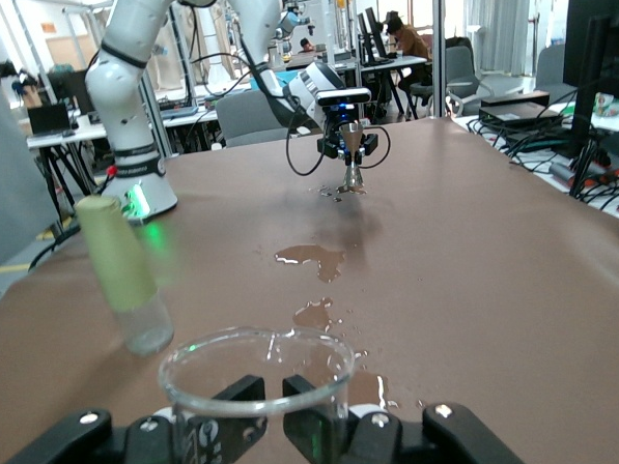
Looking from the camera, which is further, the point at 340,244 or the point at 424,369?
the point at 340,244

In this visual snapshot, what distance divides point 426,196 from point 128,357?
724 millimetres

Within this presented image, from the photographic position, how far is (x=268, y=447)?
101 mm

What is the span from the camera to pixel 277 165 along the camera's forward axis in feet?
4.57

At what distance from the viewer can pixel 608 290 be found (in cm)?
57.5

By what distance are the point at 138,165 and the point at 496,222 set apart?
0.86m

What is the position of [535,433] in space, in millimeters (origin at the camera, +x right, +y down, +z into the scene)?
(227, 203, 401)

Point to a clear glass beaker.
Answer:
(256,384)

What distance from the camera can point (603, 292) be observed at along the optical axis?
57.2 centimetres

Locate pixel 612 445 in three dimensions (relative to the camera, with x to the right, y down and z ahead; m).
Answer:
(0.287, 0.203, 0.381)

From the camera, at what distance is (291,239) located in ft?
2.82

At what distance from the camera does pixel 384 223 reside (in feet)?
2.86

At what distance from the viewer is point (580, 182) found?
0.89 meters

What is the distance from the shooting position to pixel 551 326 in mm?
529

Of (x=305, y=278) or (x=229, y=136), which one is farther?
(x=229, y=136)

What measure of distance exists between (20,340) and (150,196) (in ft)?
1.63

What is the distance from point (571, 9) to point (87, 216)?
1360 mm

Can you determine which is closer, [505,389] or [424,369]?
[505,389]
